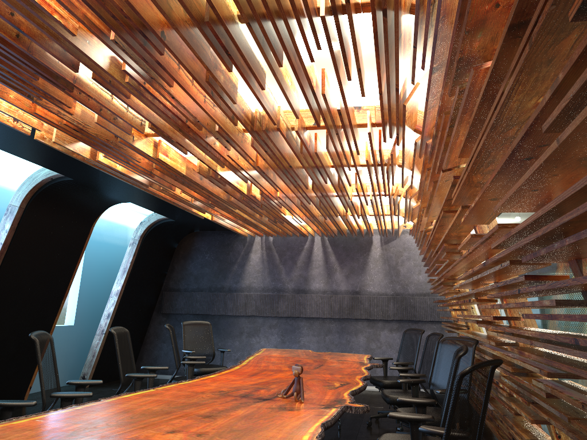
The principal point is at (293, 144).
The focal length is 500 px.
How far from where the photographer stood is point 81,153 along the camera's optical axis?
5194 millimetres

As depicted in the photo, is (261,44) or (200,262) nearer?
(261,44)

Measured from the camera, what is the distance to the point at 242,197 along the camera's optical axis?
7.17 m

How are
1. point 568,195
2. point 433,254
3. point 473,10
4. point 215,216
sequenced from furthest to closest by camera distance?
point 215,216
point 433,254
point 473,10
point 568,195

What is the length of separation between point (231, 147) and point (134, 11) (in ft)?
8.77

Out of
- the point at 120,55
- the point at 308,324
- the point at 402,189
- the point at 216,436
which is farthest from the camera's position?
the point at 308,324

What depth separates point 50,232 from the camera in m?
7.31

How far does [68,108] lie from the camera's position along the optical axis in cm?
402

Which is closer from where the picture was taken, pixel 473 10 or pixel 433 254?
pixel 473 10

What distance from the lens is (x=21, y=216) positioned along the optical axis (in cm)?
675

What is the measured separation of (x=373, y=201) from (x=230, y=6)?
5.16 m

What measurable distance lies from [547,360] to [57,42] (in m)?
3.16

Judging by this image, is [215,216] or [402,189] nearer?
[402,189]

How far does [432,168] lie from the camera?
14.3 feet

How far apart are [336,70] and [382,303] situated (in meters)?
7.88

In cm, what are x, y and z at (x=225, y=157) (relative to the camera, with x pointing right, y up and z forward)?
(-70, -13, 520)

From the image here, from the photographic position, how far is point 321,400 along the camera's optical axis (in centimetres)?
369

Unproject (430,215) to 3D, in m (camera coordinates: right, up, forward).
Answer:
(1.54, -0.80, 5.66)

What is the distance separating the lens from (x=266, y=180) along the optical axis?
6.04 m

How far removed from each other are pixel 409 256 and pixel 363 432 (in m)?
4.46

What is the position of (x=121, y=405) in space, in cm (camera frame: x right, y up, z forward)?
(-113, -172, 331)

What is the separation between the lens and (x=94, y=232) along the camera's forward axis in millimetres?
10324

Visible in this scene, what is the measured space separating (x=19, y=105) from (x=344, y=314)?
25.8 ft
